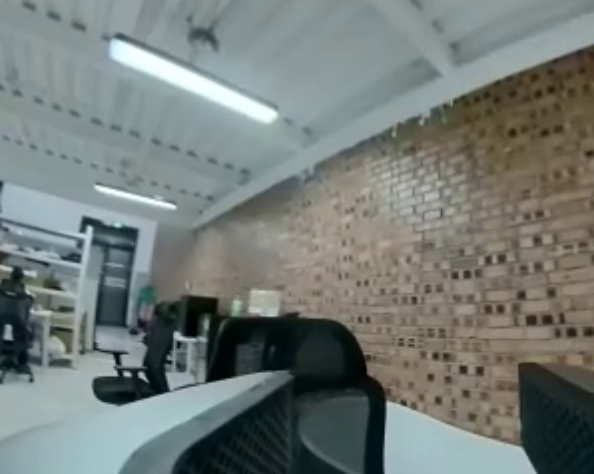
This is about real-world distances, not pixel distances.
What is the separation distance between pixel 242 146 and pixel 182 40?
1.620 meters

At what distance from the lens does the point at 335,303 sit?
2.189m

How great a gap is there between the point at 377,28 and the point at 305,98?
1.005 m

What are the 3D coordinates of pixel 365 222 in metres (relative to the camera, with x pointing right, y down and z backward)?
(0.472, -0.104, -2.078)

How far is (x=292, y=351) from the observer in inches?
26.59

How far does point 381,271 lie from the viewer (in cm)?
186.0

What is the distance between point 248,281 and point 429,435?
101.90 inches

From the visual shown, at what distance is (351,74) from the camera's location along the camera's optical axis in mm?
2184

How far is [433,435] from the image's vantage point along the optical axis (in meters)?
1.243

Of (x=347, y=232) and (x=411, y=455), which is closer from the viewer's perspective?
(x=411, y=455)

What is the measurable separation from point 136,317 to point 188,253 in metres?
2.754

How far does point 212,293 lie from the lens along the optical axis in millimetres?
4529

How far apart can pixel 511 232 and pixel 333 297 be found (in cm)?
136.0

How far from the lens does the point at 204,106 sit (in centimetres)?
294.4

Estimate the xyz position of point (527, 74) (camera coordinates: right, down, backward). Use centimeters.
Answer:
(120.5, -92.9, -118.5)

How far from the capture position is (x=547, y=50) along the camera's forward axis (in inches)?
42.73

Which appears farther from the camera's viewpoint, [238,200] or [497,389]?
[238,200]

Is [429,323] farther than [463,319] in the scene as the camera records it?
Yes

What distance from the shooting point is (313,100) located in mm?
2622

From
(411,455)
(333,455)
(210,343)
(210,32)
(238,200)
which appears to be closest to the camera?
(333,455)

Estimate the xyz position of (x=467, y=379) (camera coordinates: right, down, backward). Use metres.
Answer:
(0.784, 0.731, -1.239)

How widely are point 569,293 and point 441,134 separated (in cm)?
120.6

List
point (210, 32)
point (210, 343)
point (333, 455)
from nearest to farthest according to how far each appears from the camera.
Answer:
point (333, 455) < point (210, 32) < point (210, 343)
